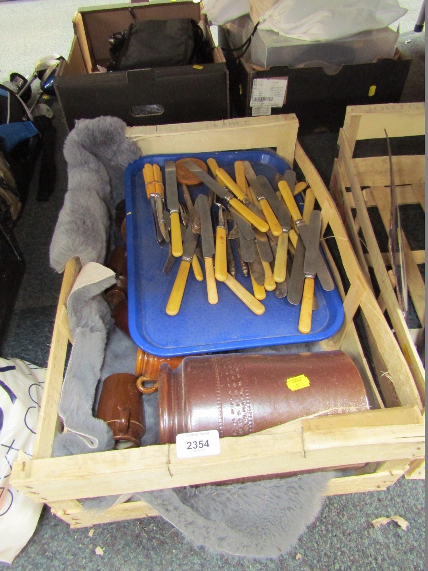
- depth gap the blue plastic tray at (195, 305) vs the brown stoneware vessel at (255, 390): 15 cm
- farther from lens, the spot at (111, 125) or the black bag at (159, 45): The black bag at (159, 45)
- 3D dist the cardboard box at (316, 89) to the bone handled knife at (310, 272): 71 cm
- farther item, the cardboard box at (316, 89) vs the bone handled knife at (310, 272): The cardboard box
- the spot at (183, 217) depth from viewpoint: 93 cm
